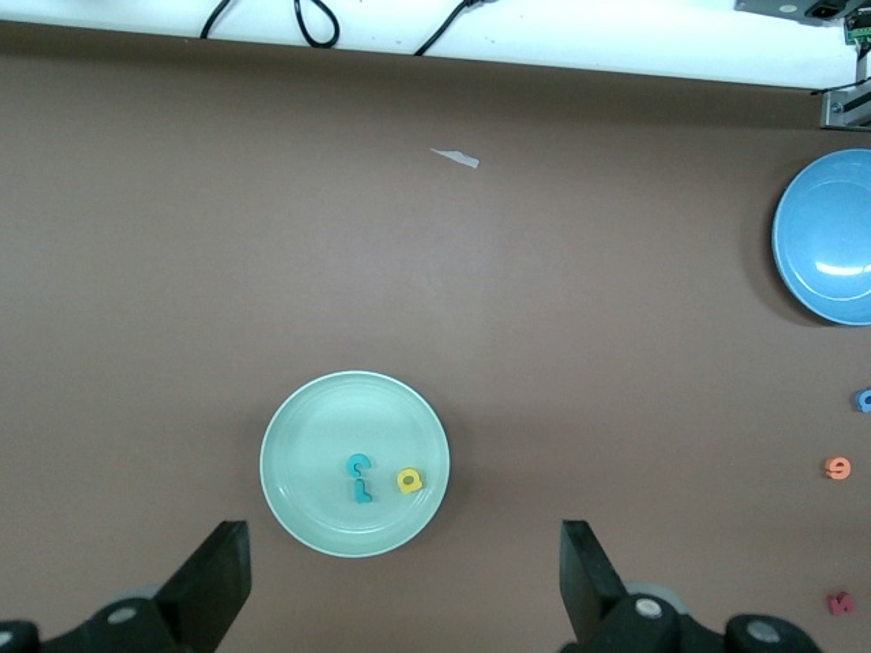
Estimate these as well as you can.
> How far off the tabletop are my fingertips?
417mm.
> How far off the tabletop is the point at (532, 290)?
0mm.
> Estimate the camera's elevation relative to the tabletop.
581mm.
